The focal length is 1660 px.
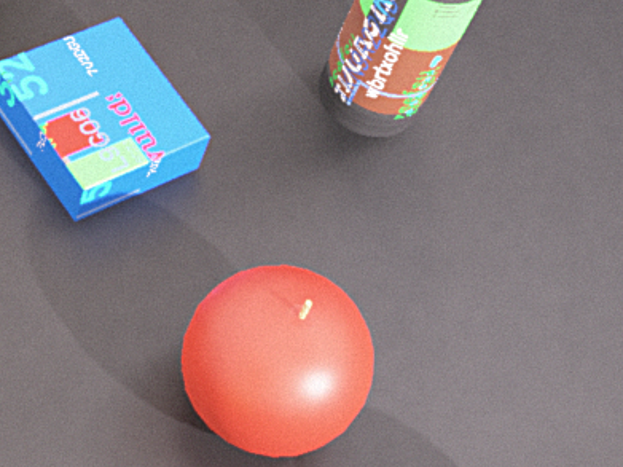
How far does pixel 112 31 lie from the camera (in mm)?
773

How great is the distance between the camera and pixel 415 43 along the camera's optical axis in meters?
0.761

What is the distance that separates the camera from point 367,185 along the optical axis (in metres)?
0.800

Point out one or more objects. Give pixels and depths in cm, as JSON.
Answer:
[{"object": "box", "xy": [96, 117], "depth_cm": 74.3}]

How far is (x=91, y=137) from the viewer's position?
736mm

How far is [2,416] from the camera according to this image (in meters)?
0.677

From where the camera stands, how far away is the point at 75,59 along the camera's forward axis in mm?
758

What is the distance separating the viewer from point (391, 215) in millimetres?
794

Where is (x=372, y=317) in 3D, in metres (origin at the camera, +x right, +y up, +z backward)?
(0.028, -0.039, -0.758)

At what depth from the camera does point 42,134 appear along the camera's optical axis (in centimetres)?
73.2

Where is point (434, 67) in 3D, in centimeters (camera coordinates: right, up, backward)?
(5.7, 7.8, -78.2)
